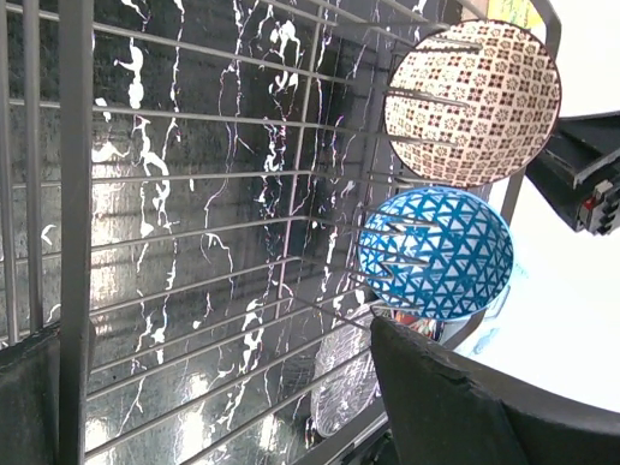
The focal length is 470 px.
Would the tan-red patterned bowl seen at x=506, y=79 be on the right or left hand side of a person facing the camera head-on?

left

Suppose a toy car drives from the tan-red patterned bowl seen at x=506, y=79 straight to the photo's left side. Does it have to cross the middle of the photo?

yes

